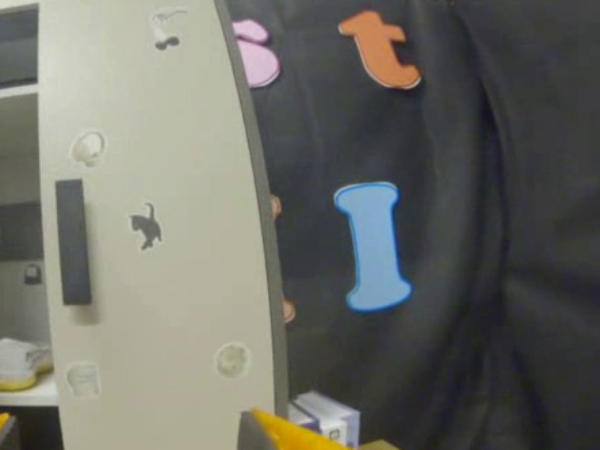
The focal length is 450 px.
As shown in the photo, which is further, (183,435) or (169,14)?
(169,14)

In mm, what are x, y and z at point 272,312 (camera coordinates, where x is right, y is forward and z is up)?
(-28, 497, -113)

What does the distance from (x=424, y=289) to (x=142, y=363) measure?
77.5 cm

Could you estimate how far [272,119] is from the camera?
3.265 feet

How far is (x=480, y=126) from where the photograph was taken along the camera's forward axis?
1112mm

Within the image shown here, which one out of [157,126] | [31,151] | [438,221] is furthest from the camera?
[438,221]

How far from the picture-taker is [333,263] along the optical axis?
98.6 centimetres

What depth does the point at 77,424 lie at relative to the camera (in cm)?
37.8

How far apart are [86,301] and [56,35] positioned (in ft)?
1.25

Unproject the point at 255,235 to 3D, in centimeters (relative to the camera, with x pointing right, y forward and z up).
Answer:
(-5.2, 50.2, -1.3)

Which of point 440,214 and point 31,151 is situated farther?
point 440,214

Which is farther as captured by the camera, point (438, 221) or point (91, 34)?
point (438, 221)

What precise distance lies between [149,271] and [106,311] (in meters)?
0.07

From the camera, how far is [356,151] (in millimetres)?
1032

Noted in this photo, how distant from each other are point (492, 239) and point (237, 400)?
0.89 m

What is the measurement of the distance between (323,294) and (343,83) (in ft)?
1.90

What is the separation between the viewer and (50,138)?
0.41 metres

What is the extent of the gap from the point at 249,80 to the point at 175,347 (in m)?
0.78

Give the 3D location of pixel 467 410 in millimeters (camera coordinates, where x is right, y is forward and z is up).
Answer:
(531, 1074, -551)

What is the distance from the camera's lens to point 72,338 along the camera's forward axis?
392 mm

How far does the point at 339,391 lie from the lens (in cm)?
96.7

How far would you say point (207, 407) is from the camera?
0.45 meters

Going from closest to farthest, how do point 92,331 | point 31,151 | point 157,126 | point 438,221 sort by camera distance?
point 92,331
point 157,126
point 31,151
point 438,221
